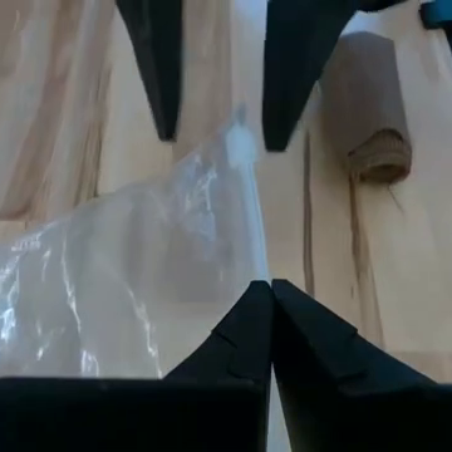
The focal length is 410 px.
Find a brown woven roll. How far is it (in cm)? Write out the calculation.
Pixel: (360, 87)
Edges: (350, 34), (374, 181)
Size in the image = √((374 - 350)² + (181 - 34)²) = 149 px
Real size ≈ 10.9 cm
Distance from the camera = focal length × real size / size in the image = 410 × 10.9 / 149 = 30.0 cm
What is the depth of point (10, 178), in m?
0.287
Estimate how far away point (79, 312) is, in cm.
24.6
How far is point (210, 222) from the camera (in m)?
0.273
